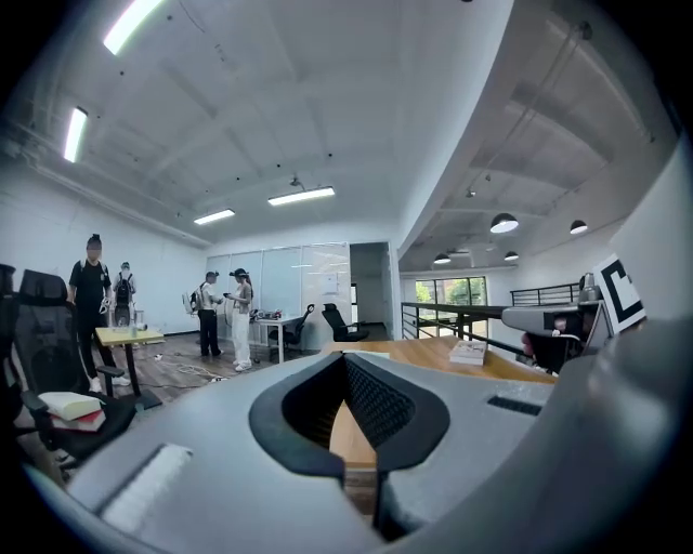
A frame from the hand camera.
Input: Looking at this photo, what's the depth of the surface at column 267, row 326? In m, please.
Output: 3.58
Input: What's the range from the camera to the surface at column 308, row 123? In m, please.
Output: 2.01
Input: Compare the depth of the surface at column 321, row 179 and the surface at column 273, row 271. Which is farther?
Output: surface at column 273, row 271
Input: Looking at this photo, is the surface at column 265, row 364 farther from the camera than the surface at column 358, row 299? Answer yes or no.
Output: no
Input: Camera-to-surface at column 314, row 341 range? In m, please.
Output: 3.41
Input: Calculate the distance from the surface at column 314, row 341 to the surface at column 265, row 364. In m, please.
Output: 1.21
